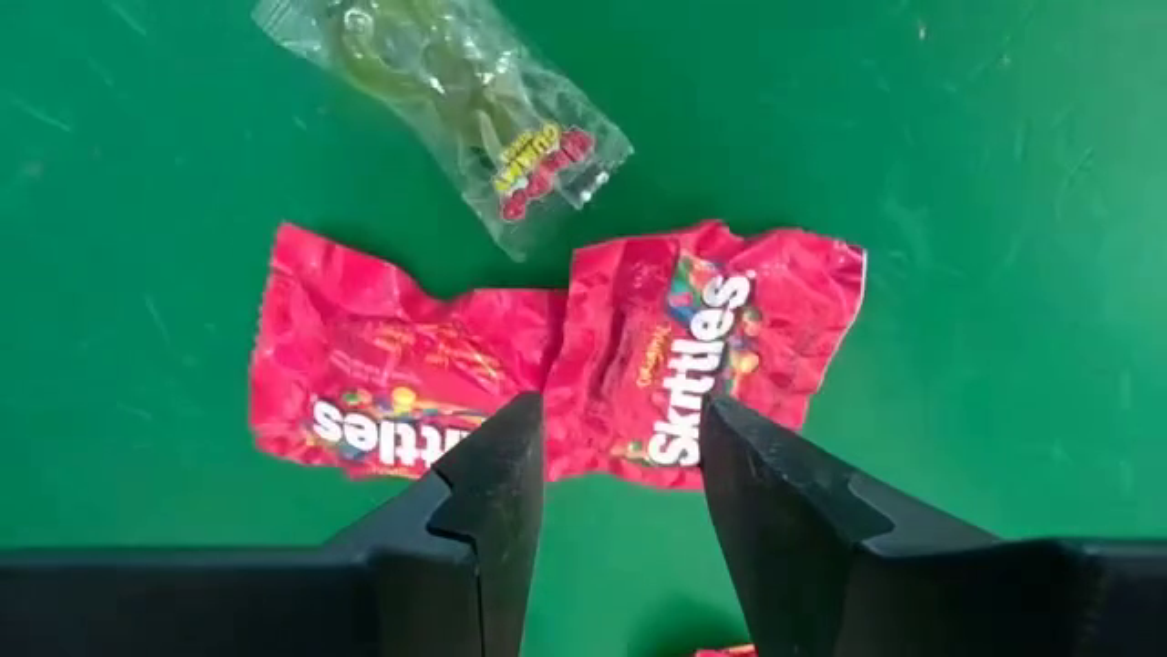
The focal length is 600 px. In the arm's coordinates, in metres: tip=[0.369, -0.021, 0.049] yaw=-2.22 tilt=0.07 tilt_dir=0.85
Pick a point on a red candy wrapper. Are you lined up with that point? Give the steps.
Red candy wrapper: at (712, 311)
Spot straight below the gripper: (632, 346)
Gap right in the image ~ 0.019 m
Gap up in the image ~ 0.010 m
Image right, in the arm's axes = (cos(yaw), sin(yaw)) = (cos(-2.22), sin(-2.22)) = (-0.605, -0.797)
Image up, in the arm's axes = (-sin(yaw), cos(yaw)) = (0.797, -0.605)
Move = gap right * image right + gap up * image up = 0.019 * (-0.605, -0.797) + 0.010 * (0.797, -0.605) = (-0.004, -0.021) m
New position = tip + move = (0.369, -0.021) + (-0.004, -0.021) = (0.365, -0.042) m
Distance to move = sqrt((-0.004)**2 + (-0.021)**2) = 0.021 m
Lined up (within 0.02 m)? 0.021 >= 0.02, so no
